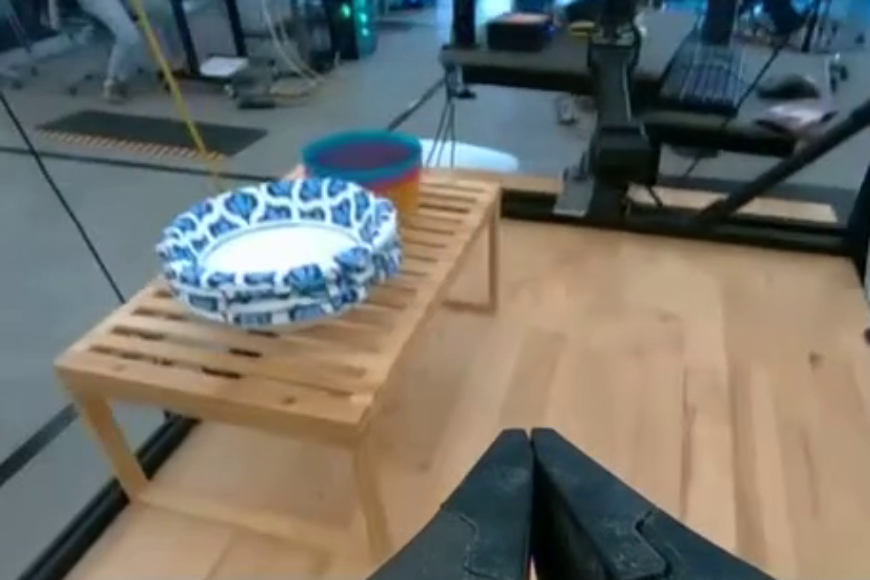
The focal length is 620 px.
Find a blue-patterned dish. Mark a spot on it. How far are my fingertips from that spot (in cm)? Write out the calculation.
Where the fingertips would meet: pixel (542, 456), depth ≈ 11.0 cm
Blue-patterned dish: pixel (278, 250), depth ≈ 52.7 cm
Forward = object depth − fingertip depth = 52.7 − 11.0 = 41.7 cm
Right of the fingertips ≈ -18.7 cm
Down from the fingertips ≈ -10.3 cm
Straight-line distance = √(forward² + right² + down²) = √(41.7² + (-18.7)² + (-10.3)²) = 46.8 cm
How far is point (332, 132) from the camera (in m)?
3.392
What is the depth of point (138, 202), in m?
2.797
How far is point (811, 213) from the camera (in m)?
0.949
